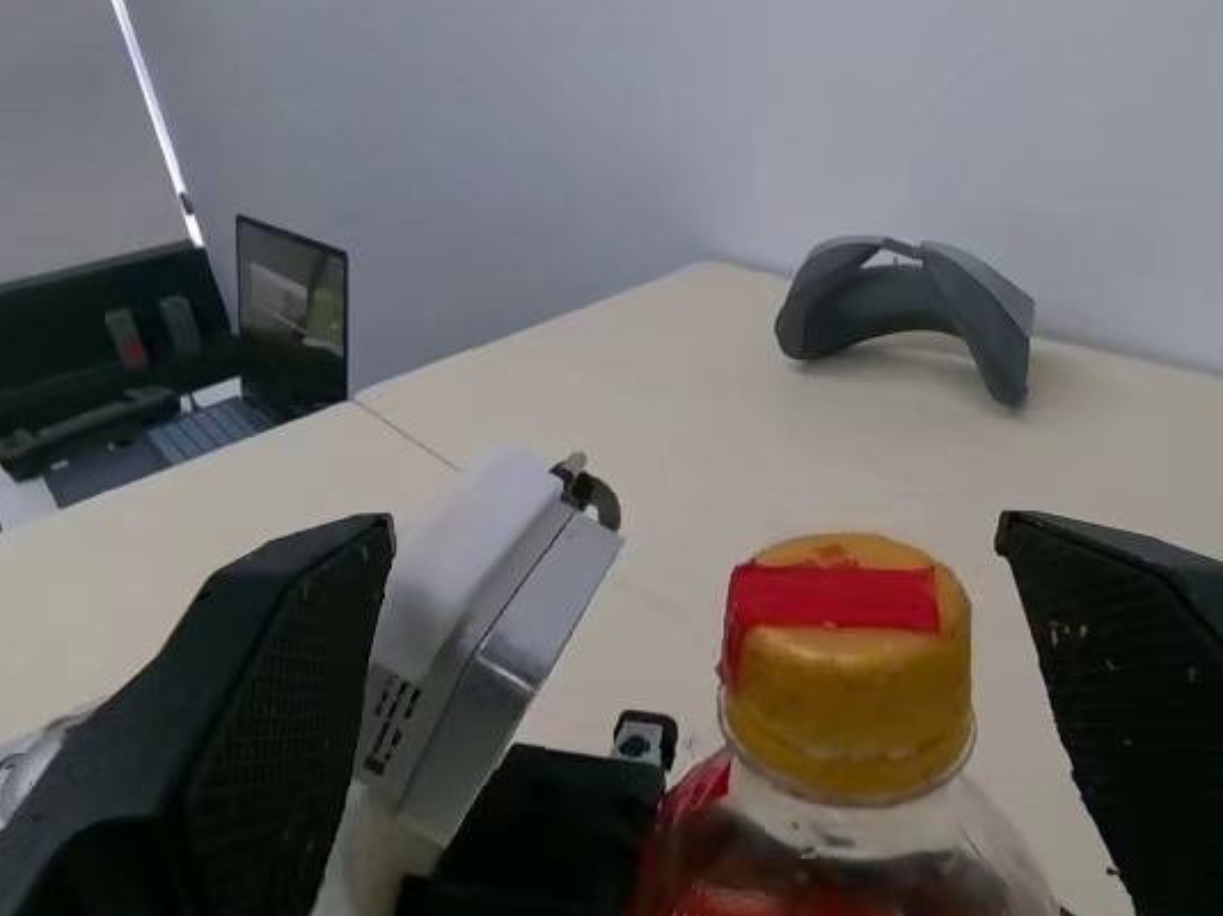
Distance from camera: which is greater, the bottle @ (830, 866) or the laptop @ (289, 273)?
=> the laptop
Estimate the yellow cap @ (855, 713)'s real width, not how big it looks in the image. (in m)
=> 0.026 m
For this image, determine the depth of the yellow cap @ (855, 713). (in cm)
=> 9.1 cm
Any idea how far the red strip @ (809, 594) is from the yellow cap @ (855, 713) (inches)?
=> 0.5 in
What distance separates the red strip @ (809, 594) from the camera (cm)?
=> 9.8 cm
